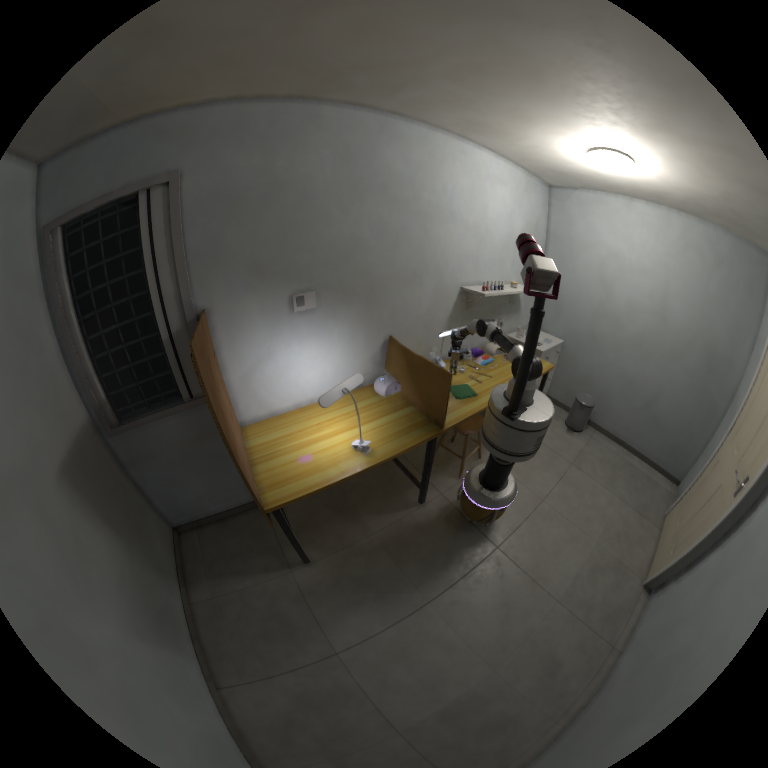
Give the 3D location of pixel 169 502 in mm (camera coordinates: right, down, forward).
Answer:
(-1455, 804, 1280)

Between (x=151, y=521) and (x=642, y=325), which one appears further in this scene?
(x=642, y=325)

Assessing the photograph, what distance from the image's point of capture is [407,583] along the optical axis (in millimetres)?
1287

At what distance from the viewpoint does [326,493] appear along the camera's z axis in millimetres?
1878

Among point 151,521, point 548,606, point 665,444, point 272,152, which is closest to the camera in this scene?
point 272,152

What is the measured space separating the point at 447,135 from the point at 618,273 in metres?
1.997

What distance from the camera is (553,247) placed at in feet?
7.324

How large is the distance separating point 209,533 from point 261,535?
43.1 centimetres

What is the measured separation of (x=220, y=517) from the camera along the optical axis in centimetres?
156.4

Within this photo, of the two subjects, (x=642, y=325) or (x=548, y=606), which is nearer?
(x=548, y=606)

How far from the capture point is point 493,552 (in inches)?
55.87

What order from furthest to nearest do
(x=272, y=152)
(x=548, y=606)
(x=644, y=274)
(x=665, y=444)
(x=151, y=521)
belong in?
(x=665, y=444) > (x=644, y=274) > (x=151, y=521) > (x=548, y=606) > (x=272, y=152)

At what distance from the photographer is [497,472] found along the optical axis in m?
1.359

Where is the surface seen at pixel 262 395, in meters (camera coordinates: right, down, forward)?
(-0.688, 0.065, 1.410)

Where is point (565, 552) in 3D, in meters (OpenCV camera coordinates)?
(1.269, 1.178, 1.306)

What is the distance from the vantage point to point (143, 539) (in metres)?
0.912

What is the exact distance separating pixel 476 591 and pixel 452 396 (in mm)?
1263

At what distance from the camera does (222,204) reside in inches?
33.59

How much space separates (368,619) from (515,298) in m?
2.886

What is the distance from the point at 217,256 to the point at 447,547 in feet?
6.853

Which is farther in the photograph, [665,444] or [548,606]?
[665,444]

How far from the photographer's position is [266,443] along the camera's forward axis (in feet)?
4.262

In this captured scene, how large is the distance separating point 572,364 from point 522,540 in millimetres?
2026
